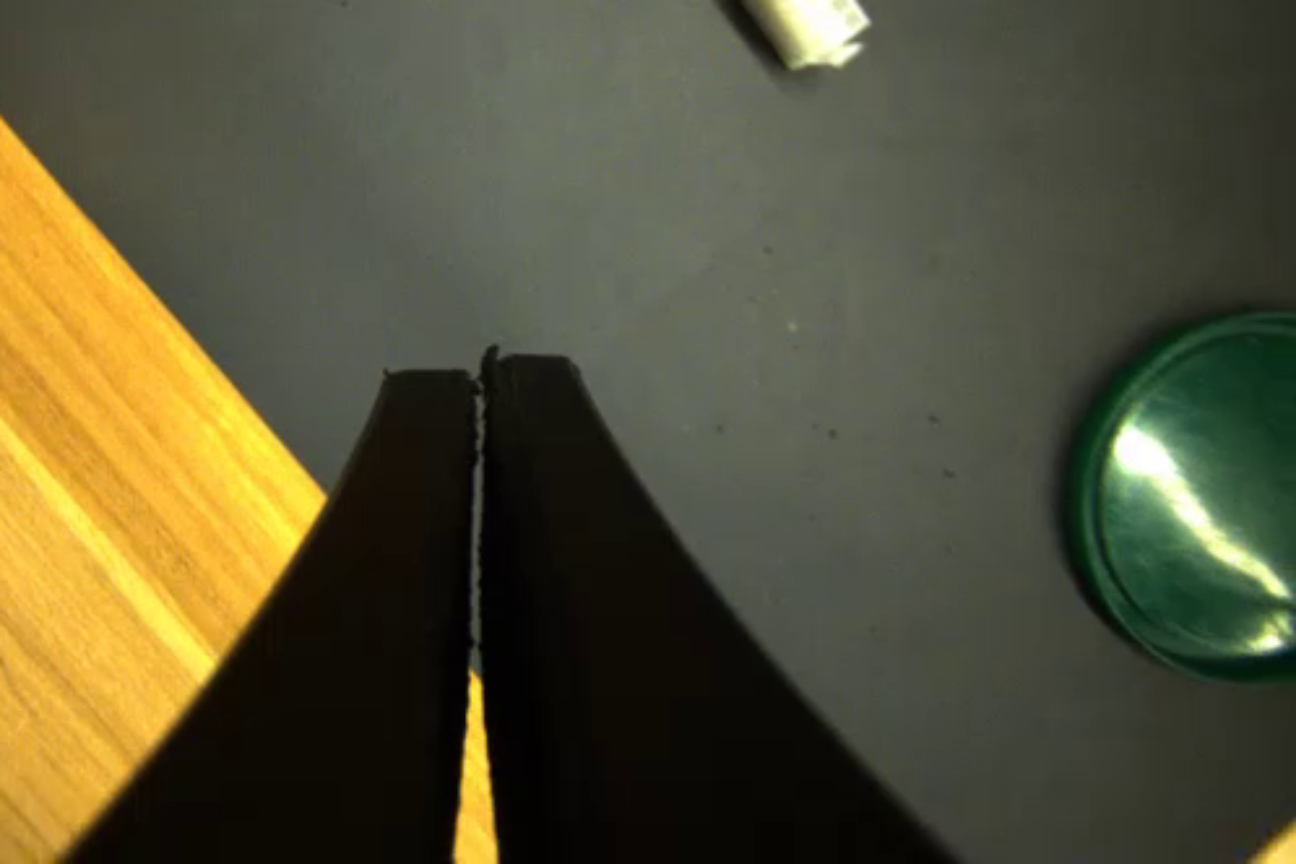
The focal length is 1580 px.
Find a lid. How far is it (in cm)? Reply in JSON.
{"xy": [1195, 493], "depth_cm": 34.9}
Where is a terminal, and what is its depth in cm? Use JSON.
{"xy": [800, 3], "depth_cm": 30.8}
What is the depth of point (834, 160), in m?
0.332
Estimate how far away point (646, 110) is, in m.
0.326
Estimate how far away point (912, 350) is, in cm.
33.7
